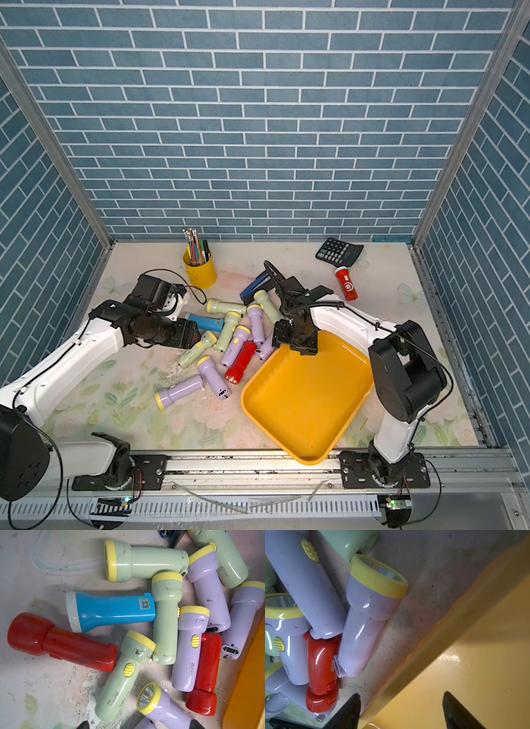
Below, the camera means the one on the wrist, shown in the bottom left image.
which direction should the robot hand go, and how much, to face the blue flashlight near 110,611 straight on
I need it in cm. left: 3.8 and up: 5.0
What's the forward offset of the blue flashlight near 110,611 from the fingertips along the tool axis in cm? 11.0
